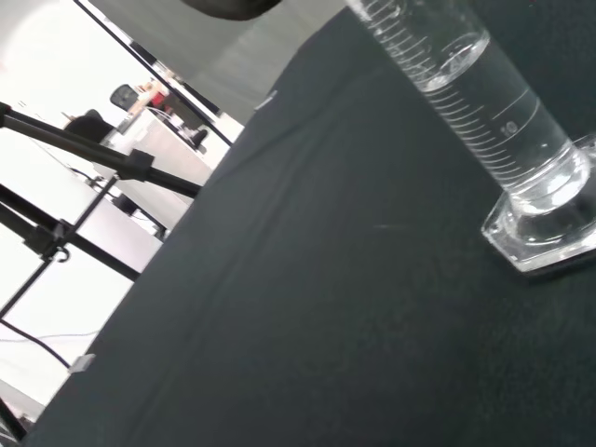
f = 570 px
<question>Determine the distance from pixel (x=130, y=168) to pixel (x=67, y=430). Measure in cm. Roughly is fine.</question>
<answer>Roughly 35 centimeters.</answer>
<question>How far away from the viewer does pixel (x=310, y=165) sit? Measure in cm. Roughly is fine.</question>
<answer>Roughly 45 centimeters.</answer>
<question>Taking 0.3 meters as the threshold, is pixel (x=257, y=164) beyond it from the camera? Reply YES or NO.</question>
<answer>YES.</answer>
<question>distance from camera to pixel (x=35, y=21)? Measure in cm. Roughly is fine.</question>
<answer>Roughly 640 centimeters.</answer>
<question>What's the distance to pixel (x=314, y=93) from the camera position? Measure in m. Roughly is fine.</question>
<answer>Roughly 0.60 meters.</answer>
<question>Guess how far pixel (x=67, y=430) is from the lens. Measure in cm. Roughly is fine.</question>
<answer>Roughly 44 centimeters.</answer>
